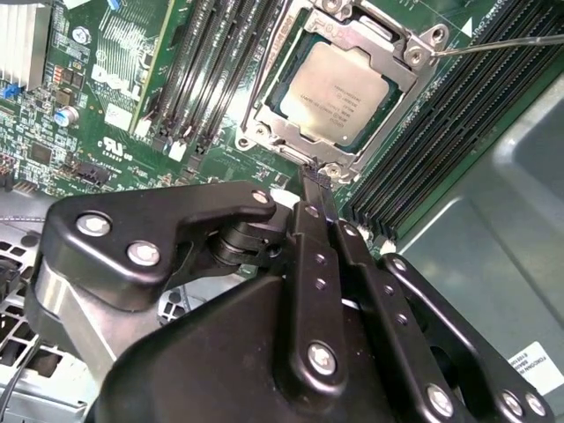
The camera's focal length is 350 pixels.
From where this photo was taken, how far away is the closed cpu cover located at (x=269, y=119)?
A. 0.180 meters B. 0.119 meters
A

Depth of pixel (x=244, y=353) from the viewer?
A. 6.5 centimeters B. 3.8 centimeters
A

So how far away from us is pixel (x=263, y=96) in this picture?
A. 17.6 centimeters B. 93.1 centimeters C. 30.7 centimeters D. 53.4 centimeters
A

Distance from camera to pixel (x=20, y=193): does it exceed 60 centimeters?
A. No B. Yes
A

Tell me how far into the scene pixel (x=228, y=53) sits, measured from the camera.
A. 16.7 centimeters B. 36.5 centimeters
A

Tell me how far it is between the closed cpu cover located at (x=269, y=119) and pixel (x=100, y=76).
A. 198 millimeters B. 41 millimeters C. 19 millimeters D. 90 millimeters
D

